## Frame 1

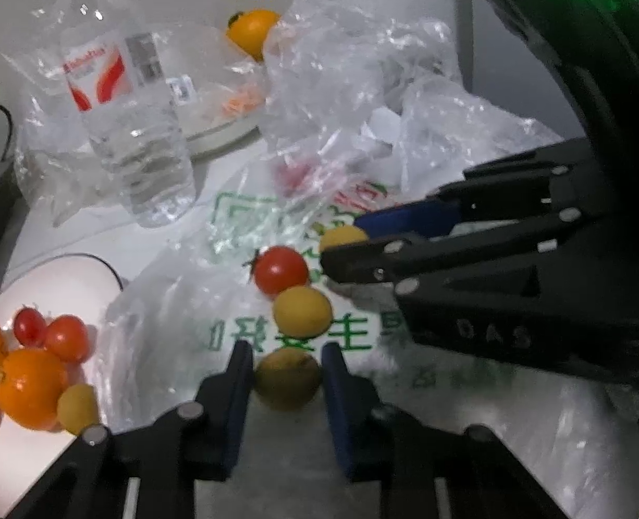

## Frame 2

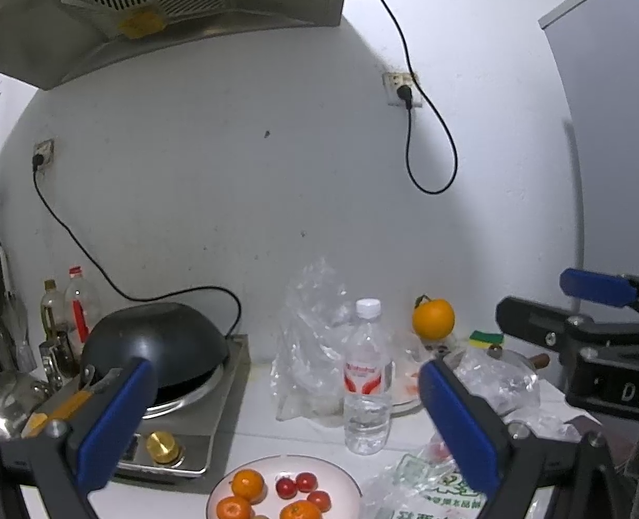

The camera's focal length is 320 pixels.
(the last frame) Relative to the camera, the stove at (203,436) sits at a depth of 34.1cm.
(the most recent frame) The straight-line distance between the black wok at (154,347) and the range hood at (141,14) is 66.4cm.
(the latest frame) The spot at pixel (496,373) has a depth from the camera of 35.3cm.
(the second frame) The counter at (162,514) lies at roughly 26.2cm from the camera.
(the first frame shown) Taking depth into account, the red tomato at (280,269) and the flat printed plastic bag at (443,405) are 9.9cm apart.
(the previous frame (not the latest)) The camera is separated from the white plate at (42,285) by 16.0cm.
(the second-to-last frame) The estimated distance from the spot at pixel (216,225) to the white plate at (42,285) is 13.7cm.
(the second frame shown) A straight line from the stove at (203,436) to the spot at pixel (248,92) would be 69.5cm long.
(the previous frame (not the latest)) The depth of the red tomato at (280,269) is 15.4cm.
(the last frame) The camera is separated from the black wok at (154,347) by 44.8cm.
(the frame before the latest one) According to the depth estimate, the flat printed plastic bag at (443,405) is 11.9cm from the camera.
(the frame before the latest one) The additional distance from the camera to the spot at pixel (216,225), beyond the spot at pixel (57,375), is 8.2cm.
